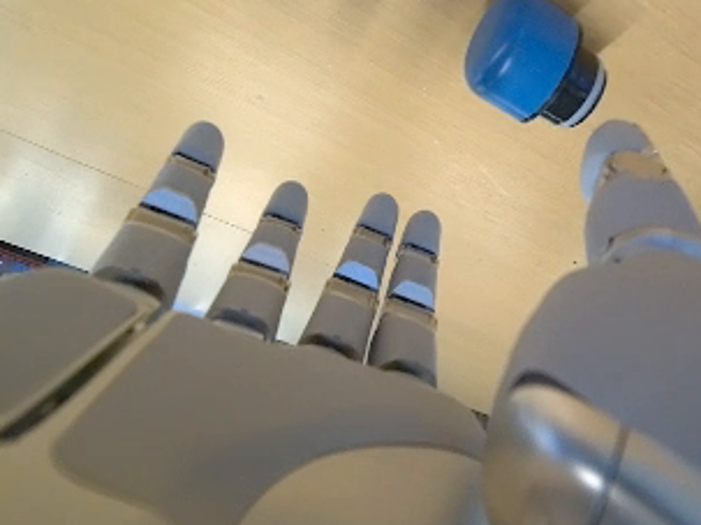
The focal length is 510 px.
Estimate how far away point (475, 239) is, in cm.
49.4
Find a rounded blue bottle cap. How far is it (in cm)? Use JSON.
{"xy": [528, 65], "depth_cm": 21.1}
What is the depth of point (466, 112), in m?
0.318
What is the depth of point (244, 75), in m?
0.352
